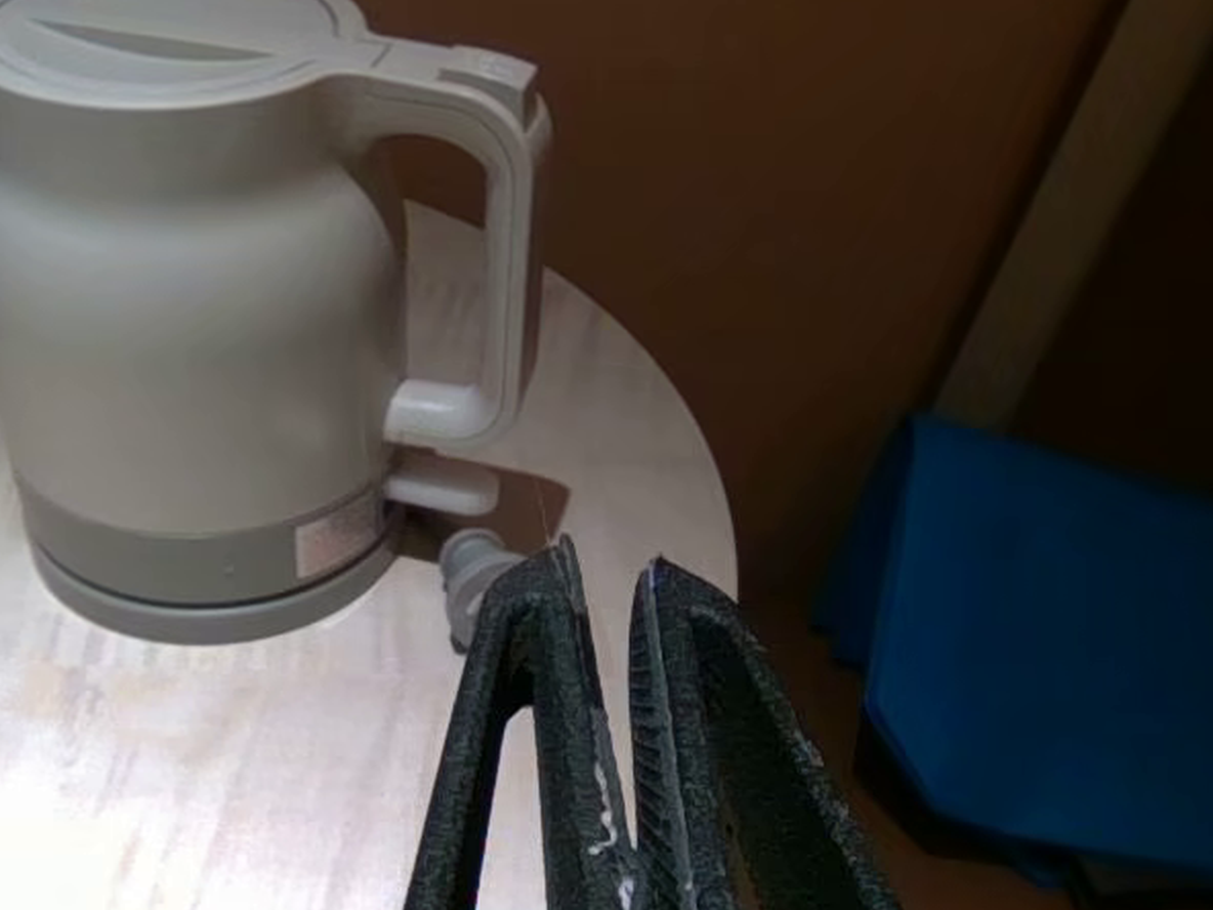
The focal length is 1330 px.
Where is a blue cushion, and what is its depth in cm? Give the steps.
Pixel: (1091, 624)
Edge pixels: (1036, 843), (1142, 481)
Size in pixels = √((1142 − 1036)² + (843 − 481)²) = 377 px
Physical size ≈ 22.5 cm
Distance = focal length × physical size / size in pixels = 1330 × 22.5 / 377 = 79.4 cm
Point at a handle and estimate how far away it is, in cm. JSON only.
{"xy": [453, 95], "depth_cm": 35.8}
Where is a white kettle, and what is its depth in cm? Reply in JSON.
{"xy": [189, 91], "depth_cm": 33.9}
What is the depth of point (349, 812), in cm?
40.5
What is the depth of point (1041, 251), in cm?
79.8
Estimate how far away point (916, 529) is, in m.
0.76
